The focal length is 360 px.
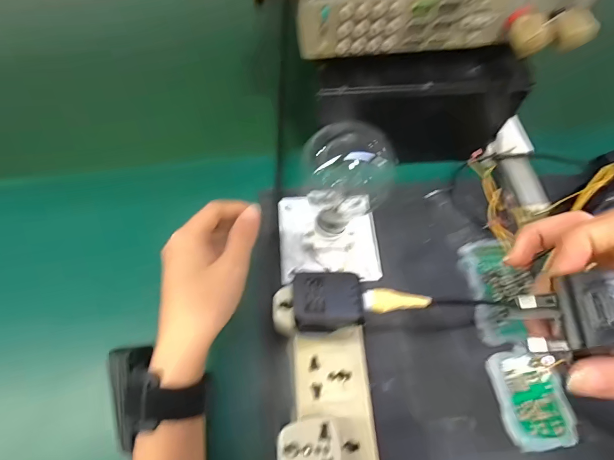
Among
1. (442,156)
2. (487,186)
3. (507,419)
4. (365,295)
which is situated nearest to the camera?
(365,295)

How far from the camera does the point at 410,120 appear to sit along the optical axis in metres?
0.44

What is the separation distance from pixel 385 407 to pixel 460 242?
165 millimetres

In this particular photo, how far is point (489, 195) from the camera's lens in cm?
35.8

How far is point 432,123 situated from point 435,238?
5.97 inches

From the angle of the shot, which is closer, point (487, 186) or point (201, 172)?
point (487, 186)

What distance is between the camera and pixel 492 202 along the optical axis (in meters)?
0.35

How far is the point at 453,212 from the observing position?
0.37 metres

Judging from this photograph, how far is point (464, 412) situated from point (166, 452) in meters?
0.22

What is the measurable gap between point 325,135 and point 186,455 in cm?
22.4

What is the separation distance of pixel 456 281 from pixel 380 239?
76 millimetres

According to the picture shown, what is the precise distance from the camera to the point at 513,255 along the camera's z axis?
0.686ft

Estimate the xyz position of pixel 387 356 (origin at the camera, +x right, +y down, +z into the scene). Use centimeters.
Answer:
(6.5, 10.6, 30.8)

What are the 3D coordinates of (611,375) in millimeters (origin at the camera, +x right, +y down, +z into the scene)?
(130, 63, 168)

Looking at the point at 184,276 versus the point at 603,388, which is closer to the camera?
the point at 603,388

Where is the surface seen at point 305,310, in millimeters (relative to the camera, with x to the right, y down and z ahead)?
(-2, 52, 237)

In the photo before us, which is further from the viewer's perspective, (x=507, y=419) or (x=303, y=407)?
(x=507, y=419)

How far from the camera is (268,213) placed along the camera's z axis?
36.7 cm

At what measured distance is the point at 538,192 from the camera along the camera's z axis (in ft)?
1.19

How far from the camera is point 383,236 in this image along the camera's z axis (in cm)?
35.7

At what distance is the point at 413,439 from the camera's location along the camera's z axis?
0.28 meters

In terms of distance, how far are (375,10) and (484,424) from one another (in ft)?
1.05

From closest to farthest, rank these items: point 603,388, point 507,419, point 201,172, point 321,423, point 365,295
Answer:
point 603,388
point 321,423
point 365,295
point 507,419
point 201,172
